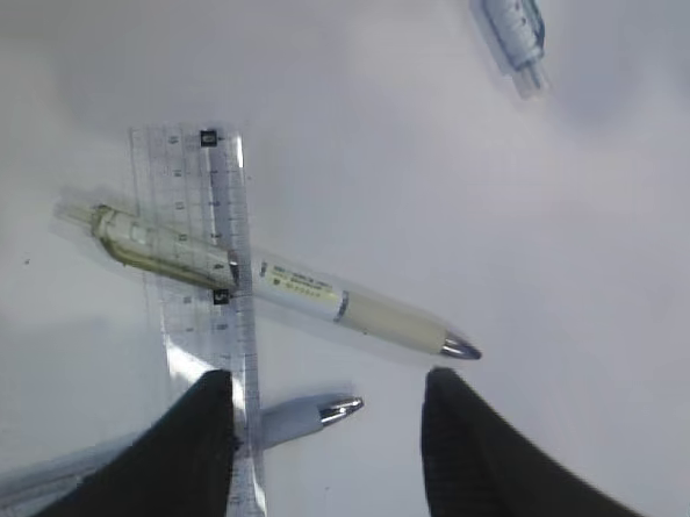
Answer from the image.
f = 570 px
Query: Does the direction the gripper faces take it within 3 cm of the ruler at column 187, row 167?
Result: No
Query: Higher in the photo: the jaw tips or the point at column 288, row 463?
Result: The jaw tips
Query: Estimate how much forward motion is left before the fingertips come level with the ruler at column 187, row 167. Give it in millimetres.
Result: 85
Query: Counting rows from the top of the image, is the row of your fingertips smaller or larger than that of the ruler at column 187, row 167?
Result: Larger
